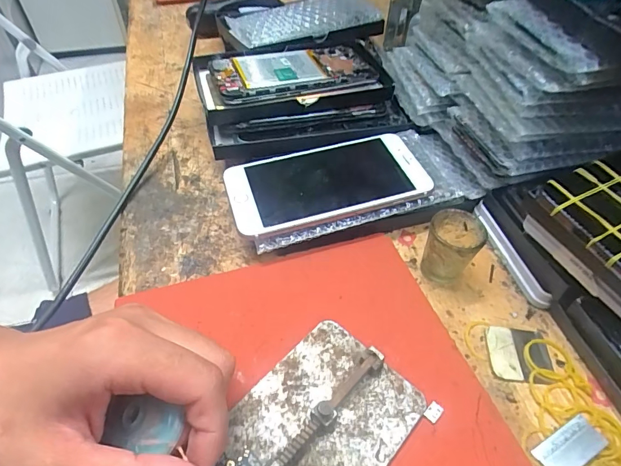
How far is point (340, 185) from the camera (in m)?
0.31
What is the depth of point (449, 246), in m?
0.26
